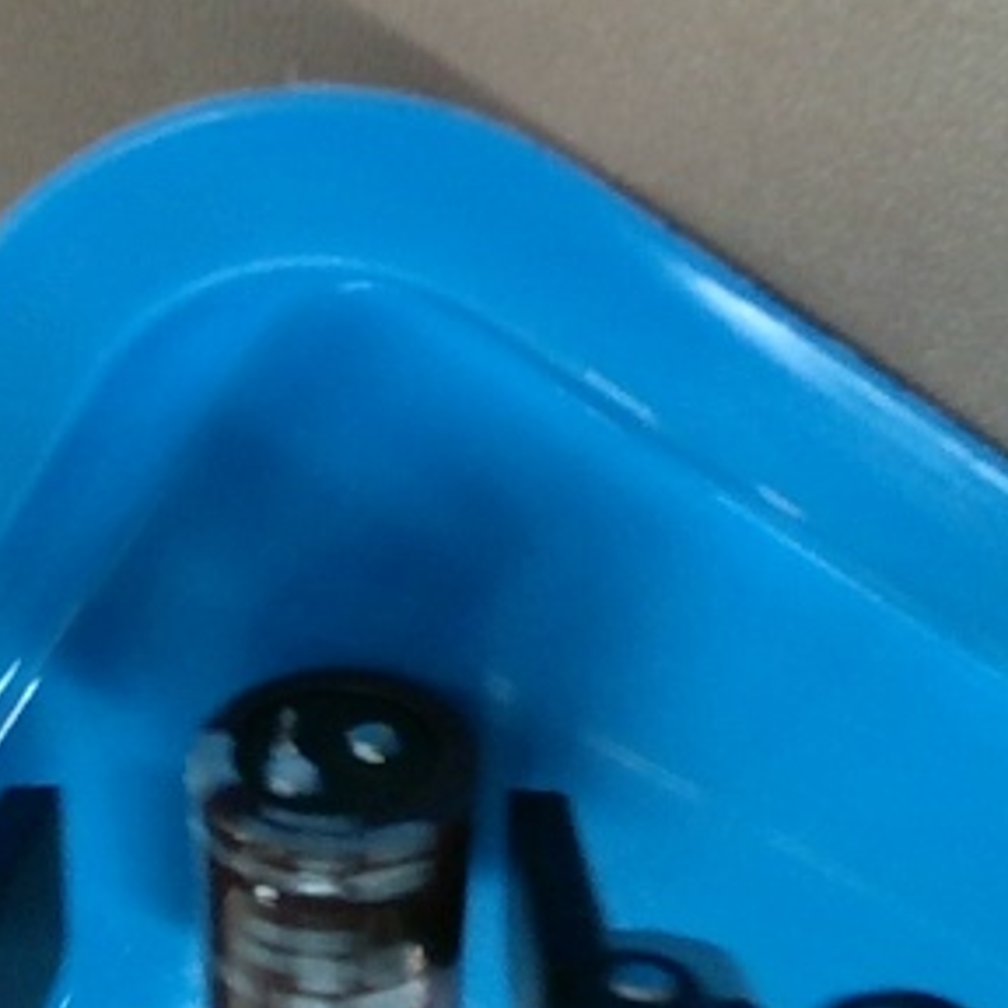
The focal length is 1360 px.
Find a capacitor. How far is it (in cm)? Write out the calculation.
Location: (334, 778)
Edges: (208, 917), (460, 917)
Size in the image = 460 − 208 = 252 px
Actual size ≈ 2.6 cm
Depth = focal length × actual size ÷ size in the image = 1360 × 2.6 ÷ 252 = 14.0 cm
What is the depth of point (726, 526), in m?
0.141
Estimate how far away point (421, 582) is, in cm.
14.7
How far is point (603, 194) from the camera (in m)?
0.101
